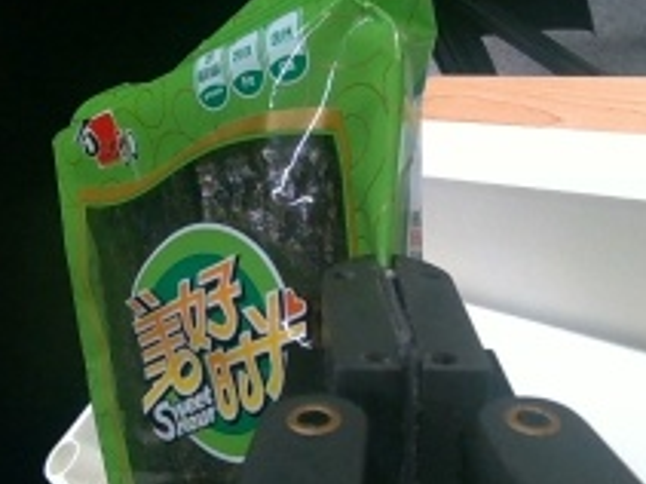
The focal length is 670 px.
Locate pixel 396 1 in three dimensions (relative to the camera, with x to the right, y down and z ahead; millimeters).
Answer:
(13, -43, 120)

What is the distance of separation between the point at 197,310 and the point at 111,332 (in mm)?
30

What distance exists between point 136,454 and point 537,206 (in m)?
0.167

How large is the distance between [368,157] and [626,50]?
1488mm

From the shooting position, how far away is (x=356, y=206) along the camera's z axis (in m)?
0.122

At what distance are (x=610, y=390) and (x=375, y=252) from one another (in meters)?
0.182

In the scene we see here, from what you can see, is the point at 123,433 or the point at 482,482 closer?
the point at 482,482

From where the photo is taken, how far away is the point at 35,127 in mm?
994

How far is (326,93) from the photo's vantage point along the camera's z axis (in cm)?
12.3

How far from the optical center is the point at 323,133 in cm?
12.4

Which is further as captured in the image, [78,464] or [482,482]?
[78,464]

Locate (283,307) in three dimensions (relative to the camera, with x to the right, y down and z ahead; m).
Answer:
(-0.008, 0.013, 0.133)

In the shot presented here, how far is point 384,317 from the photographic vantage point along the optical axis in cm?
9.0

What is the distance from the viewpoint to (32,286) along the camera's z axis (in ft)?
3.380

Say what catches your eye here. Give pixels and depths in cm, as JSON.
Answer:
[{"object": "packet", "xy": [215, 307], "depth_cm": 14.4}]

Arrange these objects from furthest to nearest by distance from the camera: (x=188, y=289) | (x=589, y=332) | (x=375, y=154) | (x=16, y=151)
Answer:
(x=16, y=151) > (x=589, y=332) > (x=188, y=289) > (x=375, y=154)

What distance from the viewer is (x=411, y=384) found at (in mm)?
80

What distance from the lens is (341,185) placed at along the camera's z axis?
4.88 inches
